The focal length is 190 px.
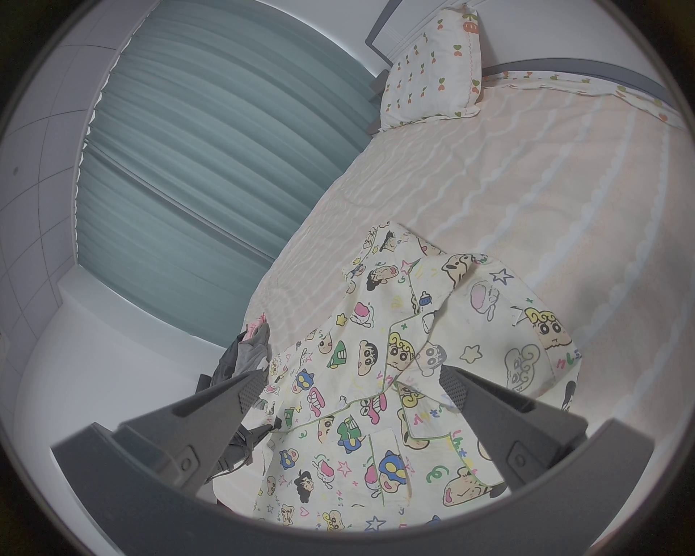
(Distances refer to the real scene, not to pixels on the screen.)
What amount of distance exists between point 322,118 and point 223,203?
1010 millimetres

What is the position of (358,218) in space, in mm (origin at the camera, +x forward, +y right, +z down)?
(536, 37, -177)

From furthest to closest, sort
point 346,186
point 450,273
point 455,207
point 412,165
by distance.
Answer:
point 346,186
point 412,165
point 455,207
point 450,273

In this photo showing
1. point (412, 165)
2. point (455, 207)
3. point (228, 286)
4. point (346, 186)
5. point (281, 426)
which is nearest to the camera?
point (455, 207)

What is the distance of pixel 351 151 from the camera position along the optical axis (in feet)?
4.17

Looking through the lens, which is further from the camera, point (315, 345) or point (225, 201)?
point (225, 201)

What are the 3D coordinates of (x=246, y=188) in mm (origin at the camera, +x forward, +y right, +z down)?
(1273, -782, -699)

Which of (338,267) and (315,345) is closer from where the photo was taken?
(315,345)

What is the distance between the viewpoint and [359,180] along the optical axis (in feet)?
2.42

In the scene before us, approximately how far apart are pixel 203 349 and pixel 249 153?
2.34 metres

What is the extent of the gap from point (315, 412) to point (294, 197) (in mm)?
1458

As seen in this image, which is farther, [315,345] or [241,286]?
[241,286]

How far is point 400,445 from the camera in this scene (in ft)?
0.52

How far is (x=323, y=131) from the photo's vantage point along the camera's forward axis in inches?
45.27

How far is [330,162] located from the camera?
1.29 m

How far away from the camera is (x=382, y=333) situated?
25.3 cm

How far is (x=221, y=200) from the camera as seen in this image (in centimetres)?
127.4

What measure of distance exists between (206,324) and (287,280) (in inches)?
74.03

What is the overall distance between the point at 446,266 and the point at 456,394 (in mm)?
161

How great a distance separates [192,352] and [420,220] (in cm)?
282.7

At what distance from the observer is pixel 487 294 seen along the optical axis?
6.74 inches

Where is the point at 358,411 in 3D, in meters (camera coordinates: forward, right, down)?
(0.223, 0.016, 0.181)

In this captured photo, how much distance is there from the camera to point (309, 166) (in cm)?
127.8
